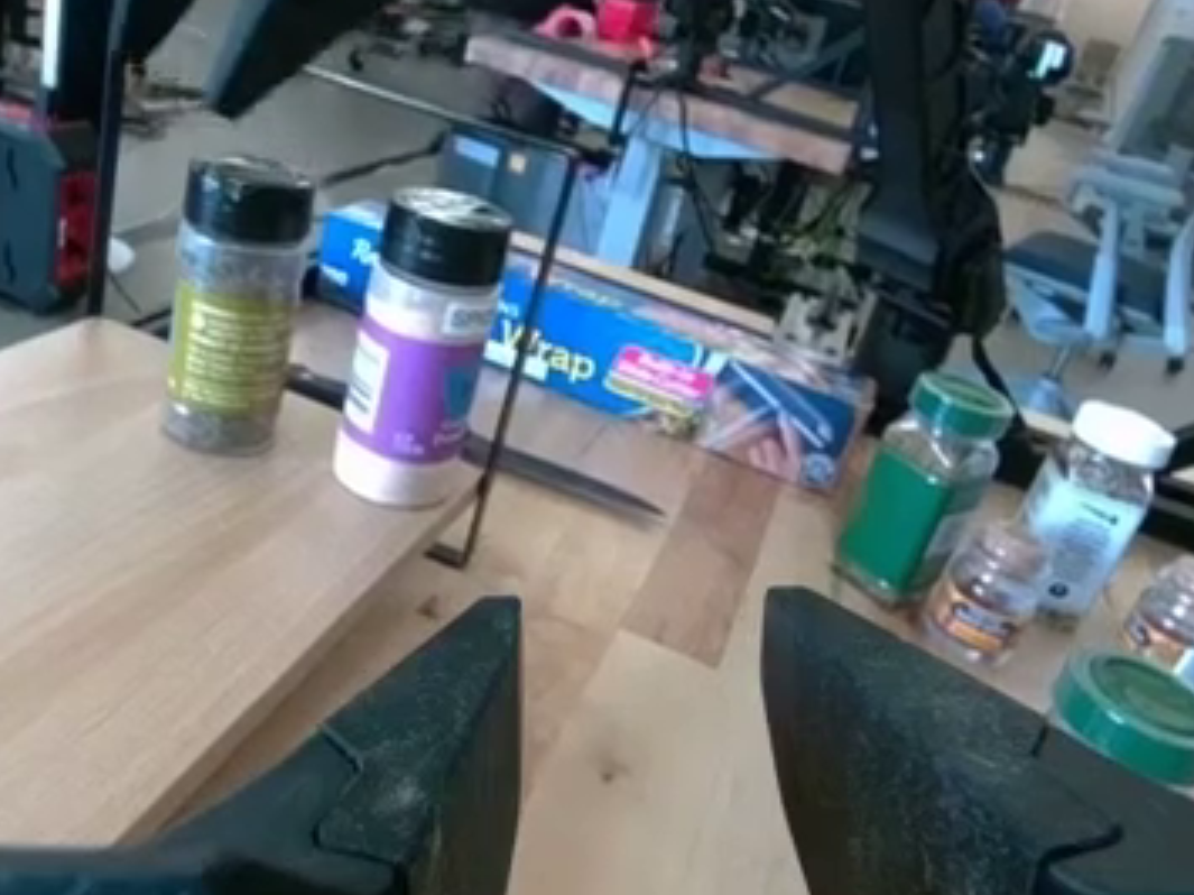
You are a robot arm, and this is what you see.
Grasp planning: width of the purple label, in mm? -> 42 mm
